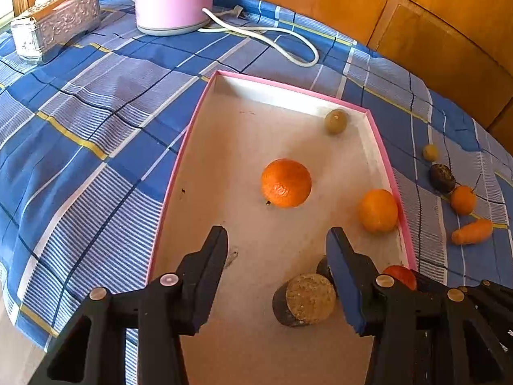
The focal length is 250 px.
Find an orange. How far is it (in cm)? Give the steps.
Location: (285, 179)
Opposite edges: (261, 183), (311, 183)
Size in the image = 311 - 261 = 50 px
Actual size ≈ 3.8 cm
Depth = focal length * actual size / size in the image = 250 * 3.8 / 50 = 19.0 cm
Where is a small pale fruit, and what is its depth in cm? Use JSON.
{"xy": [337, 119], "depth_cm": 26.6}
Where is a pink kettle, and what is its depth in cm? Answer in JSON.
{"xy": [172, 1], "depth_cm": 30.8}
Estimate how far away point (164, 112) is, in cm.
23.8
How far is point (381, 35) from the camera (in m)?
0.443
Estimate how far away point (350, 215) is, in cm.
21.5
